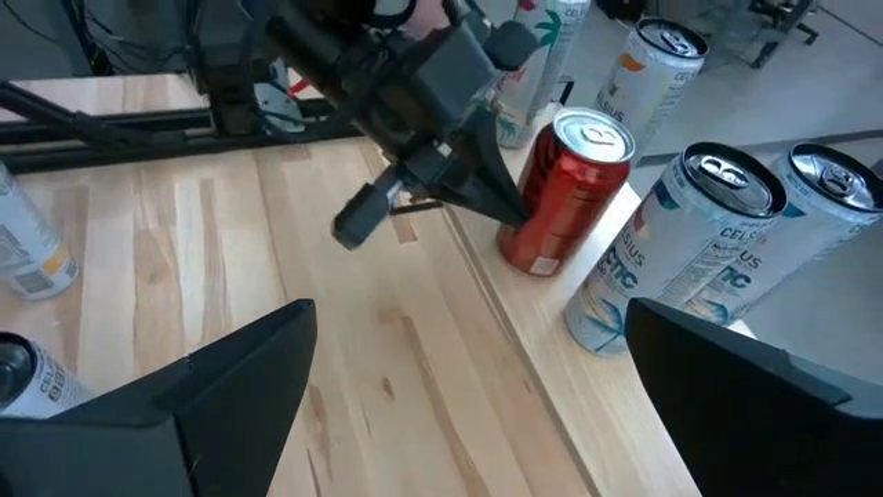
(1) Which is nearer the left edge of the frame, the red can @ (574, 174) or the pale can @ (712, 206)?
Solution: The red can
(2) Would a right-to-left scan of this photo reach the pale can @ (712, 206) before the red can @ (574, 174)?
Solution: Yes
(3) If the image were rotated 180 degrees, which side would the lid @ (596, 137) be on, right or left?
Solution: Left
(4) If you ran np.fliplr on the photo, which side would the lid @ (596, 137) appear on, right or left?
Solution: Left
